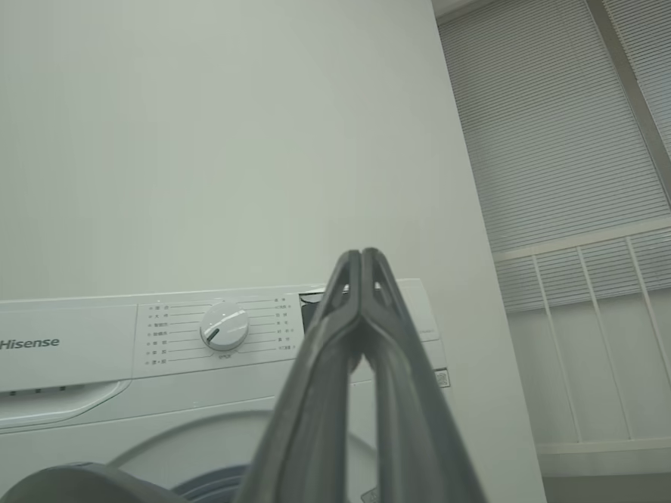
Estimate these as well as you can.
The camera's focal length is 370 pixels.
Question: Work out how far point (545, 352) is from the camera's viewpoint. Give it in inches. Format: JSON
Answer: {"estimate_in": 62.4}

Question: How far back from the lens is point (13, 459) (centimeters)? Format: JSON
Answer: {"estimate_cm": 37.5}

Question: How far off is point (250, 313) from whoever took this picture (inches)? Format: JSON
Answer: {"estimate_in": 19.5}

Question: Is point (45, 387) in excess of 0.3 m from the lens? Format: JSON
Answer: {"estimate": true}

